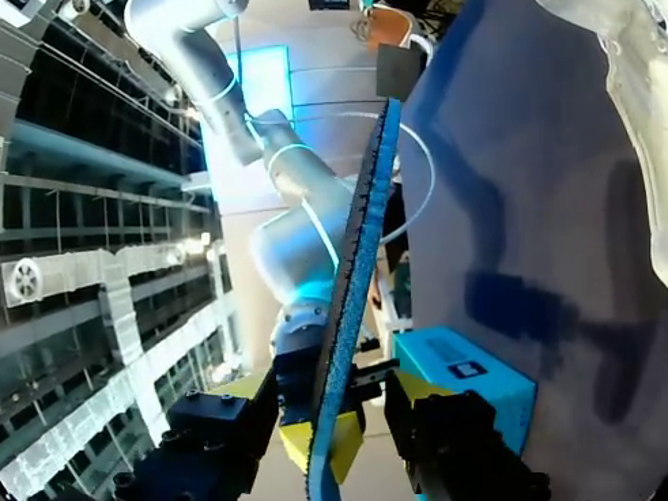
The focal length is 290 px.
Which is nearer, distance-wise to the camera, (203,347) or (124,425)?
(124,425)

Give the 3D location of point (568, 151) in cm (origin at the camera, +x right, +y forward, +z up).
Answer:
(26.9, 23.5, 11.7)

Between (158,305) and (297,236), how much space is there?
562.6cm

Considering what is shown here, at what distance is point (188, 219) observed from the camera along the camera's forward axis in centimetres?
605.9

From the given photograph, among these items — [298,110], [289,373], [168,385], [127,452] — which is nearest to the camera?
[289,373]

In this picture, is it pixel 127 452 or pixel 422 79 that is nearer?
pixel 422 79

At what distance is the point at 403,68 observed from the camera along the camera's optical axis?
1.27 metres

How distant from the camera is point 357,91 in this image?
6.562ft

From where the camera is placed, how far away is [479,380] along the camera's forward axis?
35.7 cm

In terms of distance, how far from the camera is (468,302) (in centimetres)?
54.1

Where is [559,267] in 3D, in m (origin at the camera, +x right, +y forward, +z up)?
(0.279, 0.275, -0.018)

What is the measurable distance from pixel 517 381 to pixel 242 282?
2333 mm

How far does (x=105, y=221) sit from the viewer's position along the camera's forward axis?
376.8 centimetres

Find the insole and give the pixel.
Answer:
(355, 297)

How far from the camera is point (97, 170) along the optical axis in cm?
340.2

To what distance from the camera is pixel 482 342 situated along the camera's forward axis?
480 mm

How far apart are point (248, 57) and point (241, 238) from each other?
1.43 metres

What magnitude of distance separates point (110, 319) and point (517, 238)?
15.506ft
